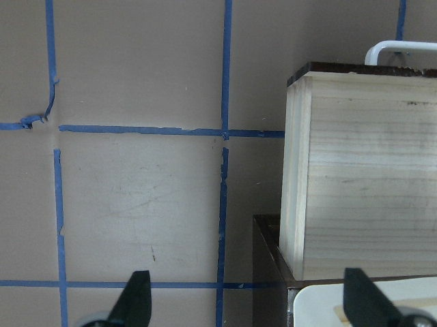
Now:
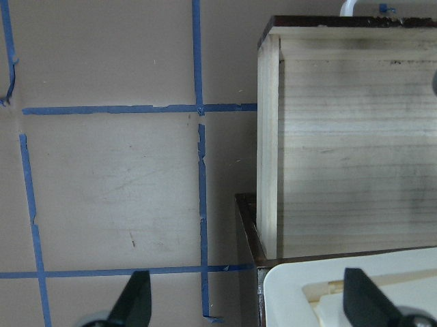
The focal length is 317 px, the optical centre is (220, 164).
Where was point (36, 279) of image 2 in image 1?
[57, 289]
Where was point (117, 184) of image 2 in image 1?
[142, 200]
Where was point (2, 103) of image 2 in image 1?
[40, 119]
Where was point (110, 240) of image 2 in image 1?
[131, 254]
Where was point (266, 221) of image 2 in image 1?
[294, 244]
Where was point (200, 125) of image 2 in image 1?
[224, 148]
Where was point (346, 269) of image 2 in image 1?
on the gripper
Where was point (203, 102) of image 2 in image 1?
[228, 127]
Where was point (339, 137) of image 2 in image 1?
[359, 168]
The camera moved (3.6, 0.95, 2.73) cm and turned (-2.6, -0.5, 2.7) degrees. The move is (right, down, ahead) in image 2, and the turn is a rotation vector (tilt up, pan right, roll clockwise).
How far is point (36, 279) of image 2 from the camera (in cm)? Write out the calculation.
In image 1: (57, 289)
Lens distortion: small
With the camera's turn undone = (57, 289) rotated by (2.6, 0.5, -2.7) degrees = (69, 279)
Parallax in x = 69 − 36 = 33 px
Pixels from centre = 69 − 220 = -151 px
Depth = (focal length × move right − pixels from centre × move ahead) ÷ parallax = (317 × 3.6 − (-151) × 2.73) ÷ 33 = (1141.2 − (-412.23)) ÷ 33 = 1553.43 ÷ 33 = 47.1 cm
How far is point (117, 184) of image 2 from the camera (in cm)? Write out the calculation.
In image 1: (142, 200)
Lens distortion: small
With the camera's turn undone = (142, 200) rotated by (2.6, 0.5, -2.7) degrees = (147, 189)
Parallax in x = 147 − 117 = 30 px
Pixels from centre = 147 − 220 = -73 px
Depth = (focal length × move right − pixels from centre × move ahead) ÷ parallax = (317 × 3.6 − (-73) × 2.73) ÷ 30 = (1141.2 − (-199.29)) ÷ 30 = 1340.49 ÷ 30 = 44.7 cm
